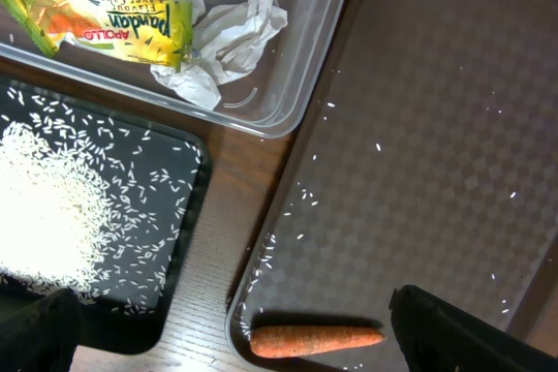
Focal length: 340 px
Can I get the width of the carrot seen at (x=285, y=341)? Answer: 2.3 centimetres
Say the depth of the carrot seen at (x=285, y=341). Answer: 30.8 centimetres
